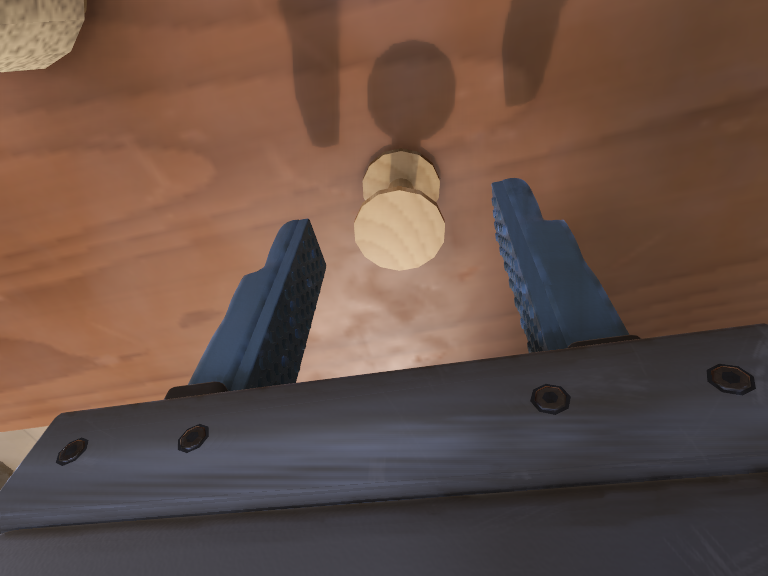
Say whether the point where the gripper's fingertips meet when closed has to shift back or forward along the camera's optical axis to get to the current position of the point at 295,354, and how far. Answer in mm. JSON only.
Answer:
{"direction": "back", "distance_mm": 30}

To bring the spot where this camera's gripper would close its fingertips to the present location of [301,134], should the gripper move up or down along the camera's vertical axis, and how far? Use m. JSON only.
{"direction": "up", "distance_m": 0.036}

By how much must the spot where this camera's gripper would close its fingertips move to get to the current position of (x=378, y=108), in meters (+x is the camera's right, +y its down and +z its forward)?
(-0.008, -0.043, 0.009)

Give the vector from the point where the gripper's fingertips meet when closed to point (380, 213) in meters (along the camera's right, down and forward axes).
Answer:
(-0.007, -0.003, -0.006)

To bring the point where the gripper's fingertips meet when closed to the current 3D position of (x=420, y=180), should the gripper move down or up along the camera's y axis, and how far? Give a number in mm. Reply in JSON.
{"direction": "up", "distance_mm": 20}

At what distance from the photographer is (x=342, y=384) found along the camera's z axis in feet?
0.22

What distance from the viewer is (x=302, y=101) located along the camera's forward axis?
16.0 cm

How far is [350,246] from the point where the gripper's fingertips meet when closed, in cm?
4.9

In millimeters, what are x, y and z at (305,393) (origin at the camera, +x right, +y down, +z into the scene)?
(-12, 16, 69)

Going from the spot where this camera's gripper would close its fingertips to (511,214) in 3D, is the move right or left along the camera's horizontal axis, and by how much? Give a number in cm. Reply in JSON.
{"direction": "right", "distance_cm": 2.8}

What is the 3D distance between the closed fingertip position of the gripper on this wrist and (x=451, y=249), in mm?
48

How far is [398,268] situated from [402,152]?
0.04m

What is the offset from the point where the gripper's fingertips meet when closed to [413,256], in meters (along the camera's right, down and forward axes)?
(0.004, 0.010, 0.003)

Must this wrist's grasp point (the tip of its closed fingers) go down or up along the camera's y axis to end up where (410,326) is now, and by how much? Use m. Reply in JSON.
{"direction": "down", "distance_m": 0.039}

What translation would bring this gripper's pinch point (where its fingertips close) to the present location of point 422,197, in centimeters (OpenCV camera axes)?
(0.6, -0.8, -1.0)

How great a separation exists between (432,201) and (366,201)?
0.068 feet

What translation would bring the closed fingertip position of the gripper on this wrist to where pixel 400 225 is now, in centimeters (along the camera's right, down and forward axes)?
(-0.1, 0.0, -0.4)

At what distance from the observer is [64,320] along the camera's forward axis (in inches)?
9.04

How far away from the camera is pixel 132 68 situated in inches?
6.14
